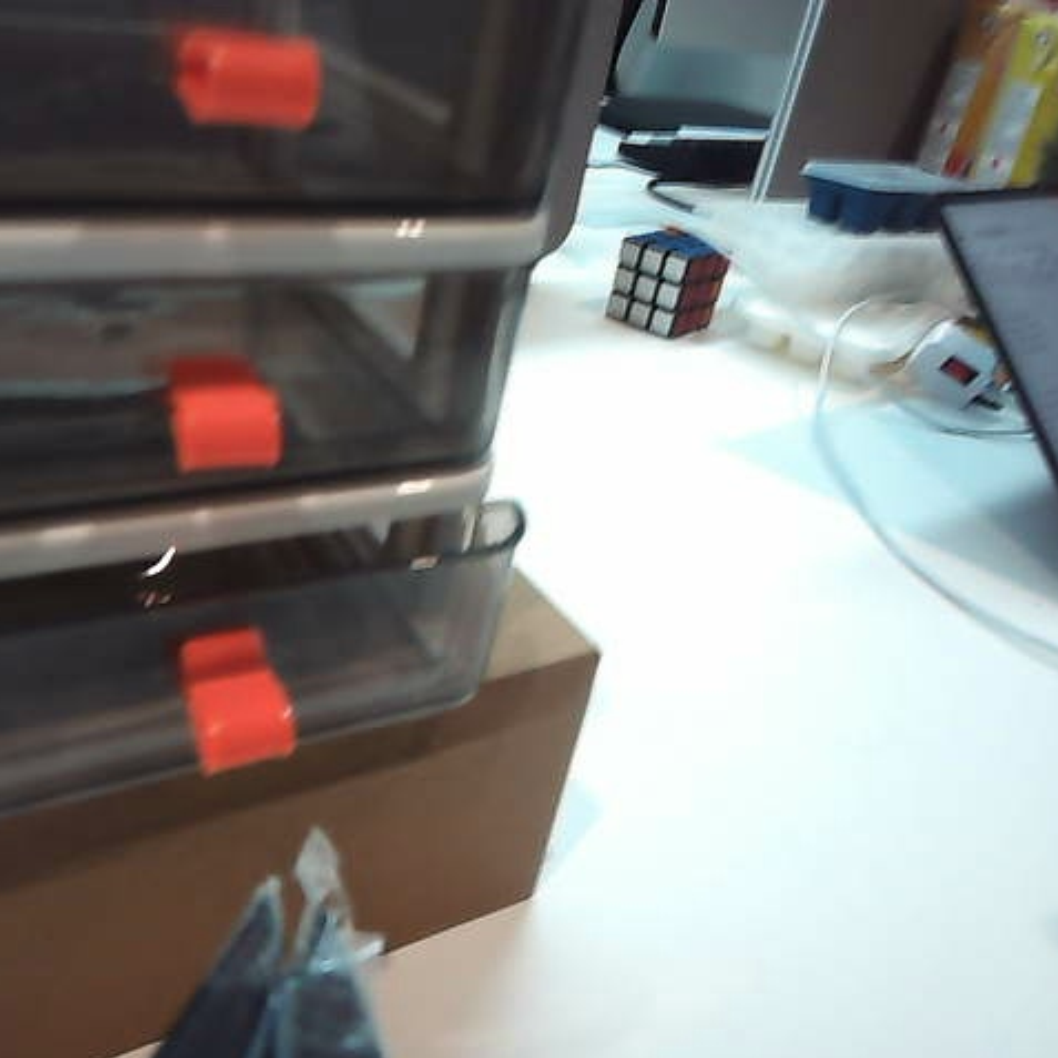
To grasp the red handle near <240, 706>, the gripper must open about two centimetres.
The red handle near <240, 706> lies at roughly eighteen centimetres from the camera.
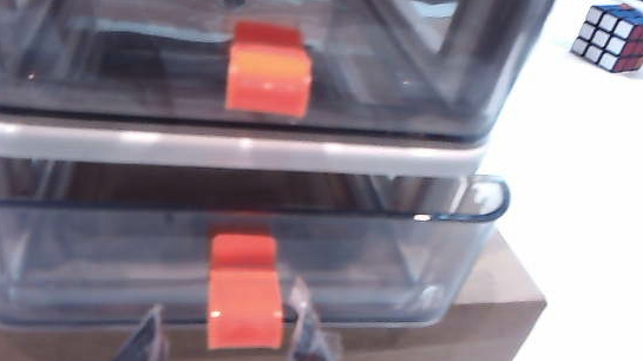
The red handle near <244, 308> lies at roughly twelve centimetres from the camera.
